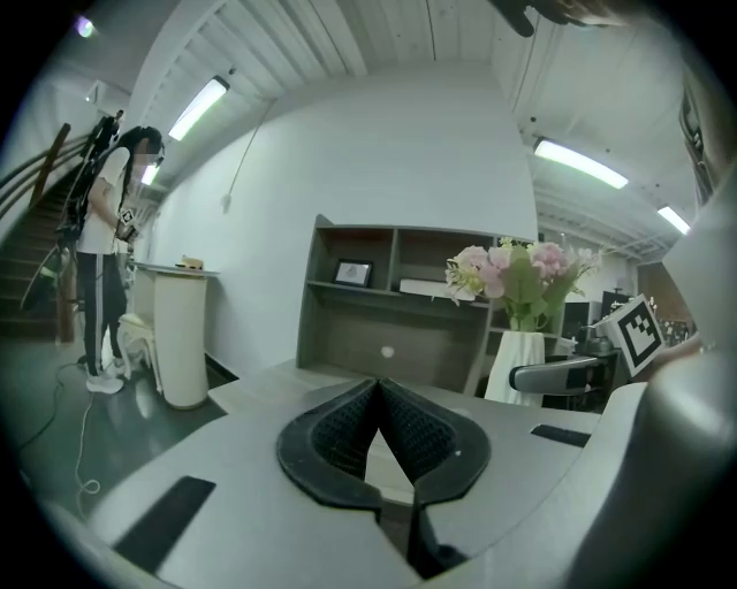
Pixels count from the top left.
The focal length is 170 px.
Question: What depth does the camera see point (227, 390) at?
Answer: 36.7 cm

Question: What depth does the camera see point (219, 277) at?
Answer: 103.2 cm

Question: What depth does the camera see point (372, 137) at?
Answer: 73.3 cm

Question: What depth does the camera see point (355, 328) at?
Answer: 69.1 cm

Question: What depth does the camera see point (242, 280) at?
Answer: 94.0 cm

